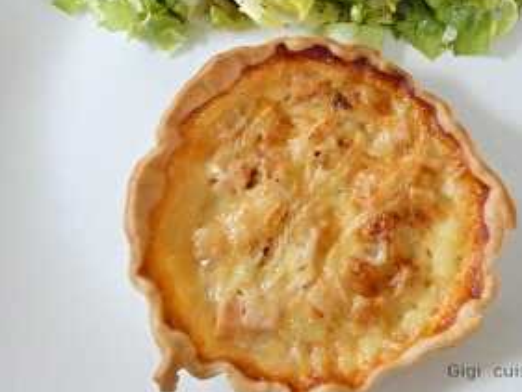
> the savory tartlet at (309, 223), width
roughly 10.7 centimetres
